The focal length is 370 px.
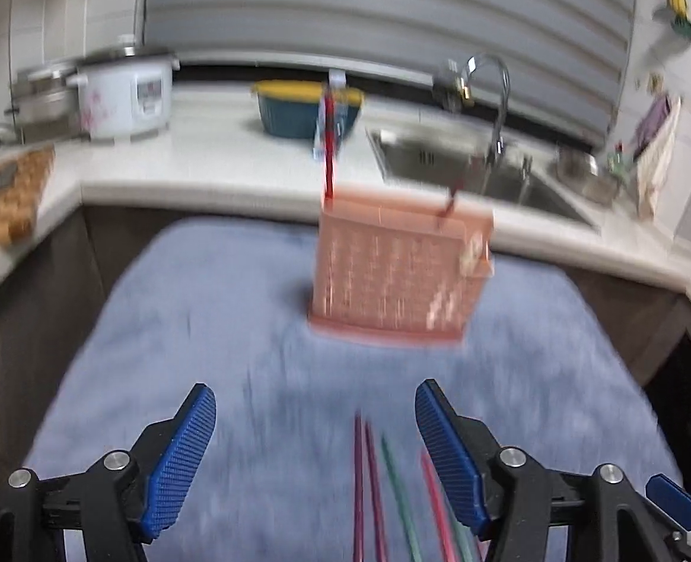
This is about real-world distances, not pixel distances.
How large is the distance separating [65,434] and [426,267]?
372 millimetres

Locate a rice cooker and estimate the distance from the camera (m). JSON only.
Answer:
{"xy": [123, 92], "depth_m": 0.604}

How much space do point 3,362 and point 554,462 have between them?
705mm

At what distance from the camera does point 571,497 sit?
0.064m

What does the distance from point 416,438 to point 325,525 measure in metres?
0.113

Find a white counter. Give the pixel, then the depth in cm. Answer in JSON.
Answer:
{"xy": [204, 153], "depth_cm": 66.2}

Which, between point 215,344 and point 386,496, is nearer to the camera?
point 386,496

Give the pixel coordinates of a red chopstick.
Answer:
[329, 165]

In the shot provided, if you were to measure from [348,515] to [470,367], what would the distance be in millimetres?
211

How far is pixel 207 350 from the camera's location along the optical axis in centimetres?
34.1

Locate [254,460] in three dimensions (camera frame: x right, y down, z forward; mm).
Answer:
(-70, 142, 257)

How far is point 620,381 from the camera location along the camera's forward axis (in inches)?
15.27

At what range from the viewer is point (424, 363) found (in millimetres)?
374

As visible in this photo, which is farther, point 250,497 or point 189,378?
point 189,378

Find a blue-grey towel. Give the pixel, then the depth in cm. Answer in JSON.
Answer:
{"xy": [222, 354], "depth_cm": 34.1}

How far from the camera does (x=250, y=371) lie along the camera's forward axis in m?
0.331

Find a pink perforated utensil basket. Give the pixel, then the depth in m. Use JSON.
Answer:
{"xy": [401, 272], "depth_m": 0.351}

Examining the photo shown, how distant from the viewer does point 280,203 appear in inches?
22.15

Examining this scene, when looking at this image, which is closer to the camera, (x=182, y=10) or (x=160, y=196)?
(x=160, y=196)

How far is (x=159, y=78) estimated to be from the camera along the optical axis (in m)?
0.651

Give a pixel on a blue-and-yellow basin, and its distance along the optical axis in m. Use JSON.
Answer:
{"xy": [306, 106], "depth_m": 0.712}

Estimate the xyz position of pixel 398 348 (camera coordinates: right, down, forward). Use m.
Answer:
(0.058, 0.072, 0.390)

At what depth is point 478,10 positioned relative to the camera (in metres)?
0.846
